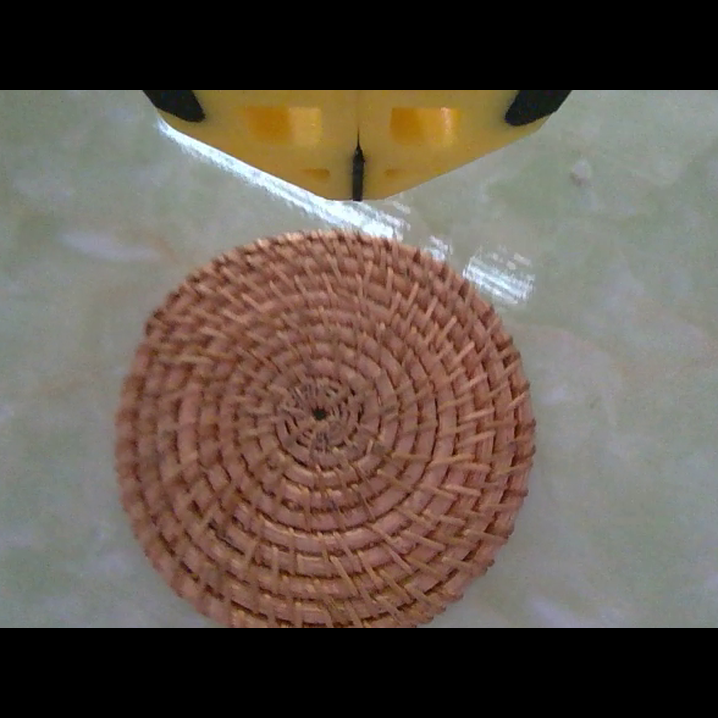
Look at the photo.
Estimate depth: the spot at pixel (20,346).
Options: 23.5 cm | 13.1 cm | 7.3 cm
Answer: 13.1 cm
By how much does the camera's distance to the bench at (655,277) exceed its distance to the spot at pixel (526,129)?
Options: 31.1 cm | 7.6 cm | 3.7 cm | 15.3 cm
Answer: 7.6 cm
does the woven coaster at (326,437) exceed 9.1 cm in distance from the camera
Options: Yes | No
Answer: Yes
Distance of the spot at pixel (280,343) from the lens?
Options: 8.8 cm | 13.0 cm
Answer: 13.0 cm
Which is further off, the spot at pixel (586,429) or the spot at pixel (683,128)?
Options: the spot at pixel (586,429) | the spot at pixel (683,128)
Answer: the spot at pixel (683,128)
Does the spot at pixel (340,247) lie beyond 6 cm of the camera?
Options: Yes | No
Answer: Yes
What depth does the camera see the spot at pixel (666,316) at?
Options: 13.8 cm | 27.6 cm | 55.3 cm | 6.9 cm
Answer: 13.8 cm
